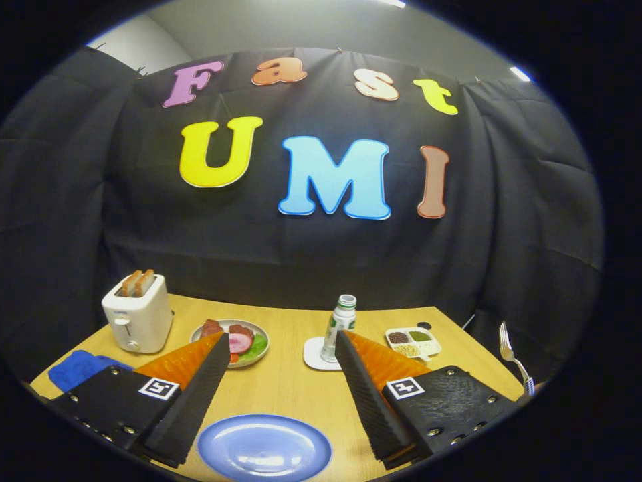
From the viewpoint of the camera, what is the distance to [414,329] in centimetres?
60.2

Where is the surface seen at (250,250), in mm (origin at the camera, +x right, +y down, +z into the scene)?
(-226, 33, 680)

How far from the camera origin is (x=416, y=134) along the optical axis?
0.63 meters

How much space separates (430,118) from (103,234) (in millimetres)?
1484

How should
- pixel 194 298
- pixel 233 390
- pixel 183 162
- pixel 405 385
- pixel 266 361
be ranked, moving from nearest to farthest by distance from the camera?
pixel 405 385 < pixel 233 390 < pixel 266 361 < pixel 183 162 < pixel 194 298

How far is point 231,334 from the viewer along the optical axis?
48.7 cm

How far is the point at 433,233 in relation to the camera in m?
0.71

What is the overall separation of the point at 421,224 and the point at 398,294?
29.5 cm

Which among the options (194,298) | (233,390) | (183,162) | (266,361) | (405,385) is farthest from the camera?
(194,298)

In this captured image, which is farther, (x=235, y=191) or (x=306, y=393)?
(x=235, y=191)

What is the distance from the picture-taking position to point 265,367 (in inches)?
16.37

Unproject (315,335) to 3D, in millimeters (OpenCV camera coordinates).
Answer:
(-6, 312, 580)

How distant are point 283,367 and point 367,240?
0.49 m

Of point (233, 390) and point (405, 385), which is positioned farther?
point (233, 390)

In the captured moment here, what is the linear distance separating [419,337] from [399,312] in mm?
188

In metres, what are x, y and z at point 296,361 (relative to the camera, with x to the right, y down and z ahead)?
(-0.048, 0.332, 0.454)

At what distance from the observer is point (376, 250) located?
27.70 inches

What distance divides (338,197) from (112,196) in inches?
36.59

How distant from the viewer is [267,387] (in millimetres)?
347

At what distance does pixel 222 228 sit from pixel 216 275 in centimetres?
19.3

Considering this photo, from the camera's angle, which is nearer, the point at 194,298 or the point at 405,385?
the point at 405,385

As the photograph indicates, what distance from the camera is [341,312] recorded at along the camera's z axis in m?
0.43

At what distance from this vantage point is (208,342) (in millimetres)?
108
